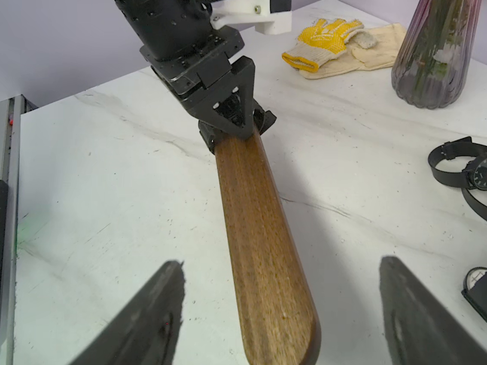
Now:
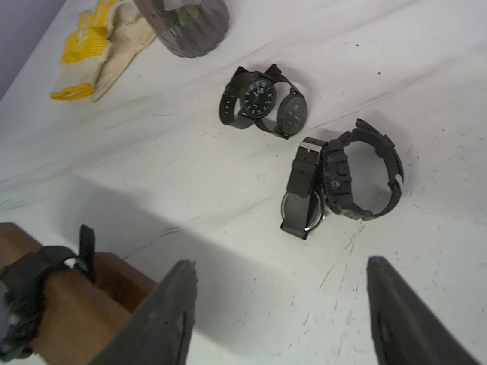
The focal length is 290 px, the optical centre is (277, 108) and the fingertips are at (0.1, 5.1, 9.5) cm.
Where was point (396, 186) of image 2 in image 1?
out of view
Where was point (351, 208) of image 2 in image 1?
out of view
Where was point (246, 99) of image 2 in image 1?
[480, 164]
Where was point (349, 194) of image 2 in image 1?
out of view
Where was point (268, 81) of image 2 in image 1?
out of view
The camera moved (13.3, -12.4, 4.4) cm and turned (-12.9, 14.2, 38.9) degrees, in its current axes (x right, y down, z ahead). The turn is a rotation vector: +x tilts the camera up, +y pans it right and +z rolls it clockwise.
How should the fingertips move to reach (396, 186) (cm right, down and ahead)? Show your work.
Match in image 1: out of view, so can't triangulate
Estimated depth ~ 23.9 cm
Right of the camera ~ 9.8 cm
Down from the camera ~ 6.0 cm
Offset = (right, down, depth) - fingertips = (9.8, 6.0, 23.9) - (0.1, 5.1, 9.5) = (9.7, 0.9, 14.4) cm
Between the fingers? no
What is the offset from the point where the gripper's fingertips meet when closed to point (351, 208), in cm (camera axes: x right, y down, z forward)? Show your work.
Match in image 1: out of view, so can't triangulate
Estimated depth ~ 22.8 cm
Right of the camera ~ 5.8 cm
Down from the camera ~ 7.3 cm
Offset = (right, down, depth) - fingertips = (5.8, 7.3, 22.8) - (0.1, 5.1, 9.5) = (5.7, 2.2, 13.3) cm
Between the fingers? no
